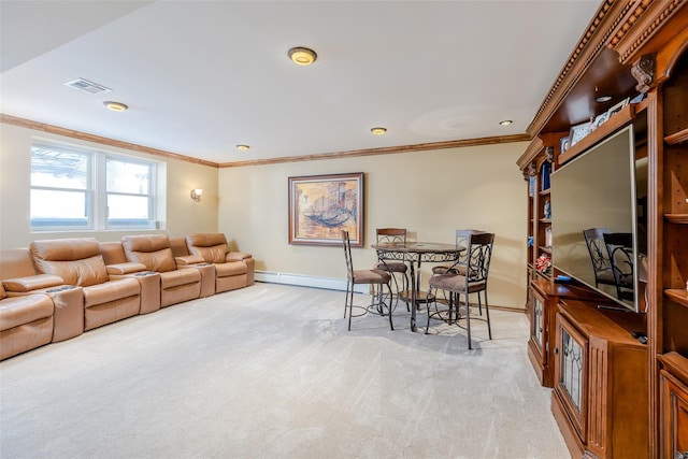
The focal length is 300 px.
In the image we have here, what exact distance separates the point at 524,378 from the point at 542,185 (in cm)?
204

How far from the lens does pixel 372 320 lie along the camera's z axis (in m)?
3.73

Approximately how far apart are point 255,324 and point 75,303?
182 centimetres

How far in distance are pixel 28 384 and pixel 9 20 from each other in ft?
8.01

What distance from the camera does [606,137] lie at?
162cm

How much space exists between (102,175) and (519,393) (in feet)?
19.0

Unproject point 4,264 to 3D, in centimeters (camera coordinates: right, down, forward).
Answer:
(-360, 38, 322)

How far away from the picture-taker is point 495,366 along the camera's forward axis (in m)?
2.57

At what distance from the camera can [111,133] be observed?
14.0 ft

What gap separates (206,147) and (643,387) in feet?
18.1

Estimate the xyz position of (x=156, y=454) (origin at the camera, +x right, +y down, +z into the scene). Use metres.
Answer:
(-0.98, 1.17, 1.59)

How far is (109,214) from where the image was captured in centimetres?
469

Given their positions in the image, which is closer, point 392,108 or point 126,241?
point 392,108

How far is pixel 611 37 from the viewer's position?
4.26 feet

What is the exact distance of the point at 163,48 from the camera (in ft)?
6.84

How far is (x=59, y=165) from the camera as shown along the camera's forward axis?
13.6 feet

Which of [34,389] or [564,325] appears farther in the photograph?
[34,389]

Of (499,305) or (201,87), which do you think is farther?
(499,305)

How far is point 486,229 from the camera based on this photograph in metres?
4.31

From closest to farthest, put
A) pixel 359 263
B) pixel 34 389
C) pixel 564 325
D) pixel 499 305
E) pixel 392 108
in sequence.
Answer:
pixel 564 325 < pixel 34 389 < pixel 392 108 < pixel 499 305 < pixel 359 263

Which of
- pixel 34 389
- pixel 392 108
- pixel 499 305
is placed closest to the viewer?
pixel 34 389

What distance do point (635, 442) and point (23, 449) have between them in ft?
9.83

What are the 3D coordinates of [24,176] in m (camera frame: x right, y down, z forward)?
(-3.87, -0.64, 3.67)
